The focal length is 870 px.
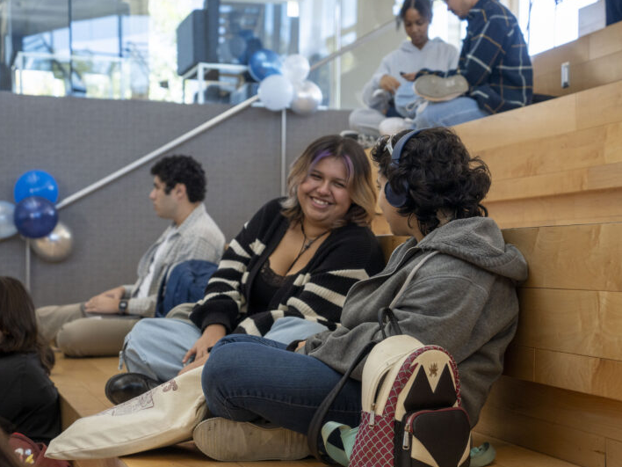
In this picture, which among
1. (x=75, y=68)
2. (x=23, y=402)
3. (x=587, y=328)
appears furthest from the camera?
(x=75, y=68)

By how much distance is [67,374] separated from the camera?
10.7ft

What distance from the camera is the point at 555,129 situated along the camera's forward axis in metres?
2.71

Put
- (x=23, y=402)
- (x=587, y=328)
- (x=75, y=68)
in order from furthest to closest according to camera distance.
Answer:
1. (x=75, y=68)
2. (x=23, y=402)
3. (x=587, y=328)

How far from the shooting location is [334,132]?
525 cm

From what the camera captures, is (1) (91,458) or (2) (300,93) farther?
(2) (300,93)

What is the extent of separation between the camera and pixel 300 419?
1.71 metres

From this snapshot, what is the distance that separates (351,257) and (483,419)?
1.69 ft

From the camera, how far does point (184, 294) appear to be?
11.5 ft

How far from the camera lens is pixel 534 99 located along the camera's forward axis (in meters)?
3.42

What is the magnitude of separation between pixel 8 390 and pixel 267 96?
10.3 feet

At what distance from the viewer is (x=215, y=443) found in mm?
1781

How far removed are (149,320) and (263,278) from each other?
0.50m

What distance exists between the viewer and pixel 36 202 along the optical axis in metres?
4.64

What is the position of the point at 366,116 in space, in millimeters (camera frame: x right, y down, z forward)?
(269, -561, 4216)

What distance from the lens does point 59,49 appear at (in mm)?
4989

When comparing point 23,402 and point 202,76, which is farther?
point 202,76

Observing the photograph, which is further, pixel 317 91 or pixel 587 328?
pixel 317 91

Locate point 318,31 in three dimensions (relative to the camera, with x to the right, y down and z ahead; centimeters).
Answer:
(5, -124, 540)

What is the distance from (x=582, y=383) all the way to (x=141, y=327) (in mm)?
1491

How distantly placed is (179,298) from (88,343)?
56cm

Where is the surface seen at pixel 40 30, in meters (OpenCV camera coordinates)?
(-1.50, -1.13, 4.95)

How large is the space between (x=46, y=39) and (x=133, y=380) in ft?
10.3
